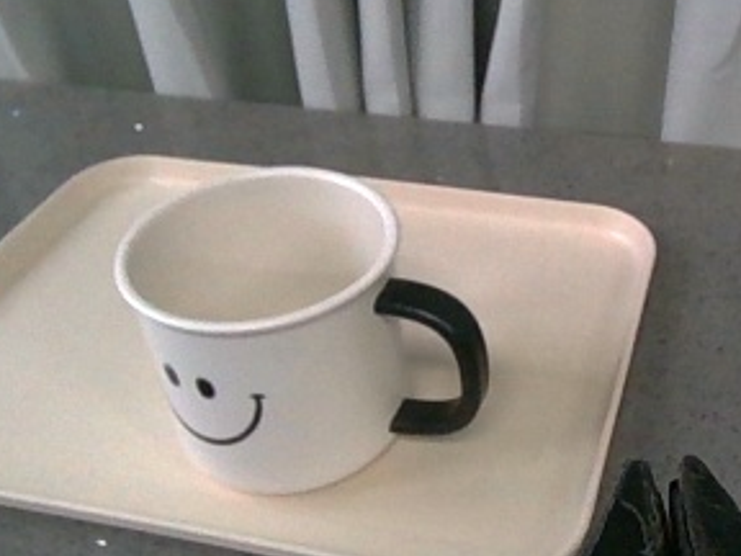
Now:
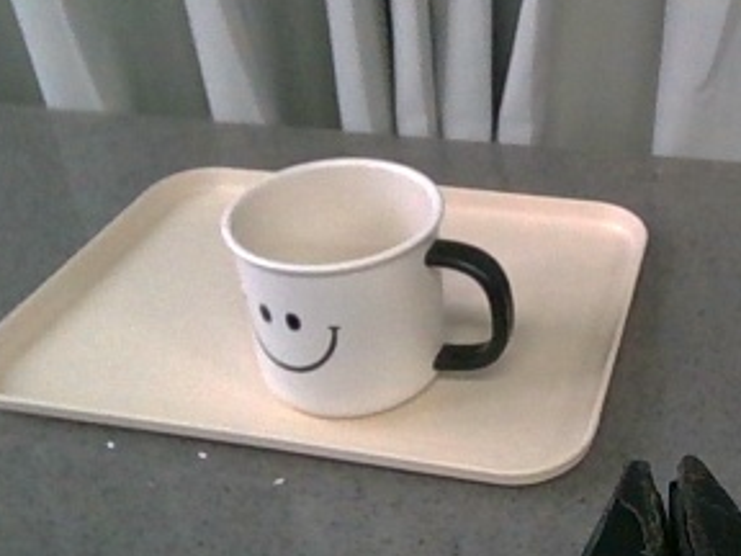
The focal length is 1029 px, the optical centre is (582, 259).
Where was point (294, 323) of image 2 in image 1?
[207, 389]
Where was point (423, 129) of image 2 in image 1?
[394, 107]
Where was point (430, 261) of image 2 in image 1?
[382, 309]
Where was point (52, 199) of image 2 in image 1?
out of view
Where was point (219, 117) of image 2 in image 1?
[161, 89]
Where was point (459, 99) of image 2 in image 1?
[436, 74]
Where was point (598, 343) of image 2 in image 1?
[595, 393]
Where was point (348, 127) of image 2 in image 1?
[309, 103]
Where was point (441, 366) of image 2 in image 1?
[399, 429]
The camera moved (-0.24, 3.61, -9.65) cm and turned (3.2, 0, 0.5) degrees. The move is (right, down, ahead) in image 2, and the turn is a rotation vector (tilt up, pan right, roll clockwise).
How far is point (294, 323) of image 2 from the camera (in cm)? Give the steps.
Same point in image 1: (207, 389)
Lens distortion: small
With the camera's turn undone = (207, 389) rotated by (-3.2, 0, -0.5) degrees = (205, 451)
Disparity in y = 451 - 323 = 128 px
Pixels from centre = 451 - 259 = 192 px
Depth = (focal length * move down - pixels from centre * move ahead) / disparity = (1029 * 3.61 - 192 * (-9.65)) / 128 = (3714.69 - (-1852.8)) / 128 = 5567.49 / 128 = 43.5 cm
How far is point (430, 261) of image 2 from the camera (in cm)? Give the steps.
Same point in image 1: (382, 309)
Lens distortion: small
With the camera's turn undone = (382, 309) rotated by (-3.2, 0, -0.5) degrees = (382, 369)
Disparity in y = 369 - 261 = 108 px
Pixels from centre = 369 - 259 = 110 px
Depth = (focal length * move down - pixels from centre * move ahead) / disparity = (1029 * 3.61 - 110 * (-9.65)) / 108 = (3714.69 - (-1061.5)) / 108 = 4776.19 / 108 = 44.2 cm
